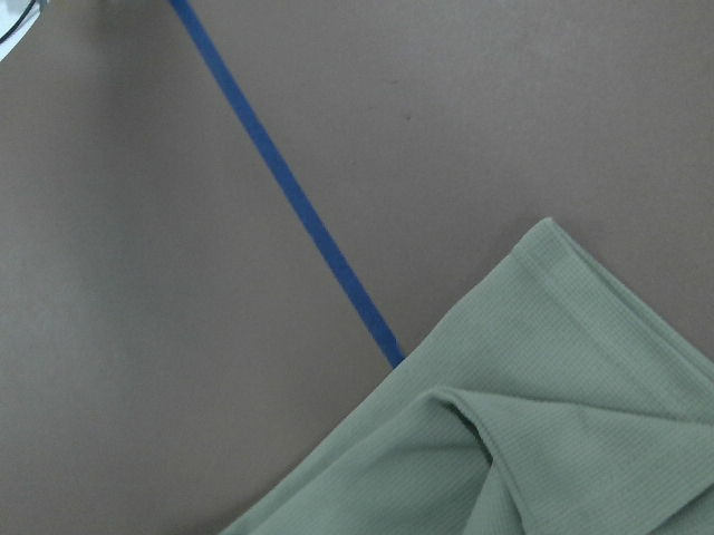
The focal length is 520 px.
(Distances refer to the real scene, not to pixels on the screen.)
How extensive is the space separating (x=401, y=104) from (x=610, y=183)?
107mm

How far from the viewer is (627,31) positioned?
0.237 meters

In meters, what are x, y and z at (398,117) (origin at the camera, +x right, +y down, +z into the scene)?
(0.021, -0.076, 0.265)

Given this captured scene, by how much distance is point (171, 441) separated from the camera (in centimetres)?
28.9

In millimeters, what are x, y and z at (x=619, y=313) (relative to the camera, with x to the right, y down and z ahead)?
(114, 21, 225)

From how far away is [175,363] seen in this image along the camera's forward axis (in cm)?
29.1

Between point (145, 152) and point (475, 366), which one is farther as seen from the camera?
point (145, 152)

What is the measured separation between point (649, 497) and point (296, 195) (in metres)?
0.217

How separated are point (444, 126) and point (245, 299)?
13.9cm

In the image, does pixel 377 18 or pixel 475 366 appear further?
pixel 377 18

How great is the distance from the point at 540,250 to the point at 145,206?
224mm

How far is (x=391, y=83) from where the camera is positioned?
0.267 metres

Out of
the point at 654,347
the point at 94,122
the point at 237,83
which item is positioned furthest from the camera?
the point at 94,122

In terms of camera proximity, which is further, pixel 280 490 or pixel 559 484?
pixel 280 490

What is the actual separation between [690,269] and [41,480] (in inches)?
14.87

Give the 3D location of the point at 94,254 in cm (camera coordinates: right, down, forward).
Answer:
(-16.3, -0.7, 31.8)

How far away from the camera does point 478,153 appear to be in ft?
0.824

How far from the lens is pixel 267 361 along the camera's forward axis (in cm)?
27.6

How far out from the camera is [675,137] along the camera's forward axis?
227mm

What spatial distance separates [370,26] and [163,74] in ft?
0.433

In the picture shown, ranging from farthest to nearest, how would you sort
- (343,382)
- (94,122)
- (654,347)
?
(94,122), (343,382), (654,347)

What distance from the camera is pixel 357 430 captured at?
0.258m

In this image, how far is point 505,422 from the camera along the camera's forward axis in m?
0.236
